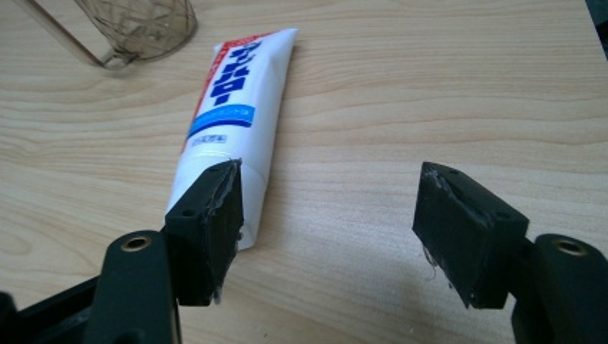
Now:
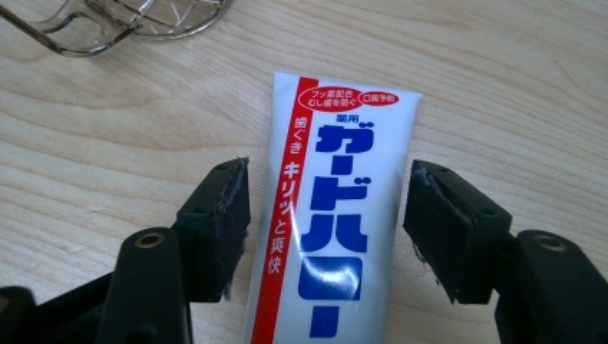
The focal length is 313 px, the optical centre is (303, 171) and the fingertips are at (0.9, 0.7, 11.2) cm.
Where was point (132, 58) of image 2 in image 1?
[142, 71]
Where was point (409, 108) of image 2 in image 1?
[285, 36]
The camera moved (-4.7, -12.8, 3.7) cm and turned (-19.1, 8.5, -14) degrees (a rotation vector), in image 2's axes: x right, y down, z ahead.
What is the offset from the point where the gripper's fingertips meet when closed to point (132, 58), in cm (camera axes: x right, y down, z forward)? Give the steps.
In image 1: (142, 71)
Lens distortion: small
Corrected for the turn = (142, 71) rotated by (19.1, -8.5, 14) degrees = (86, -142)
Parallax in y = -142 - 58 = -200 px
Pixels from centre = -142 - 171 = -313 px
Depth = (focal length * move down - pixels from centre * move ahead) / parallax = (313 * (-12.8) - (-313) * 3.7) / (-200) = (-4006.4 - (-1158.1)) / (-200) = -2848.3 / (-200) = 14.2 cm
Right of the camera = (x - centre x) * depth / focal length = (132 - 303) * 14.2 / 313 = -7.8 cm
Down from the camera = (y - centre y) * depth / focal length = (58 - 171) * 14.2 / 313 = -5.1 cm
From the fingertips = (right, down, depth) - fingertips = (-7.8, -5.1, 14.2) - (0.9, 0.7, 11.2) = (-8.7, -5.8, 3.0) cm
Between the fingers? no
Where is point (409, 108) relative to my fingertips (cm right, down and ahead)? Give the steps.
In image 1: (285, 36)
Lens distortion: small
Corrected for the turn = (285, 36) rotated by (19.1, -8.5, 14) degrees = (285, -124)
Parallax in y = -124 - 108 = -232 px
Pixels from centre = -124 - 171 = -295 px
Depth = (focal length * move down - pixels from centre * move ahead) / parallax = (313 * (-12.8) - (-295) * 3.7) / (-232) = (-4006.4 - (-1091.5)) / (-232) = -2914.9 / (-232) = 12.6 cm
Right of the camera = (x - centre x) * depth / focal length = (409 - 303) * 12.6 / 313 = 4.3 cm
Down from the camera = (y - centre y) * depth / focal length = (108 - 171) * 12.6 / 313 = -2.5 cm
From the fingertips = (right, down, depth) - fingertips = (4.3, -2.5, 12.6) - (0.9, 0.7, 11.2) = (3.4, -3.2, 1.4) cm
Between the fingers? no
